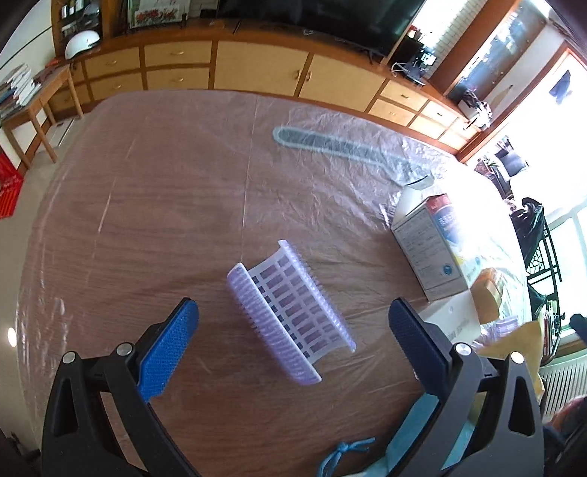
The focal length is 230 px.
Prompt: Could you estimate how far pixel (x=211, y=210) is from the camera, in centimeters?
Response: 14.2

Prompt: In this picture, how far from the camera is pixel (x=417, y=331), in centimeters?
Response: 7.9

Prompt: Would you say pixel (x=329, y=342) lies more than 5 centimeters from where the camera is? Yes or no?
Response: Yes

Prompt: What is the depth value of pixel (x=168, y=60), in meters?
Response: 0.883

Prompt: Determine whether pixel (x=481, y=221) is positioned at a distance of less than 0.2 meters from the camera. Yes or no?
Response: No

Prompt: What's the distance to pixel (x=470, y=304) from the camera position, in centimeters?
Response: 15.2

